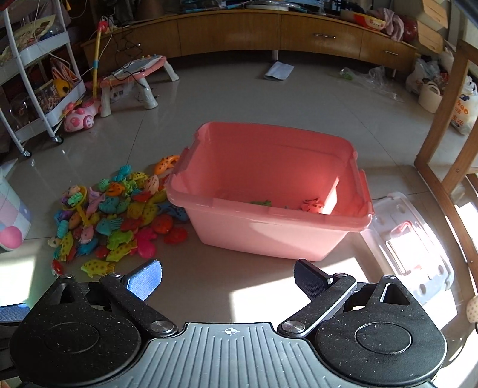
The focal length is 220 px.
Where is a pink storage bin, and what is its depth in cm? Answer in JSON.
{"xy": [263, 236], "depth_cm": 32.3}
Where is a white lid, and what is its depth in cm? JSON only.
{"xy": [412, 239], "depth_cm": 35.4}
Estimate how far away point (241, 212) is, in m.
0.26
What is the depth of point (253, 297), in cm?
34.5
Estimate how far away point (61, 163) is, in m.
0.62
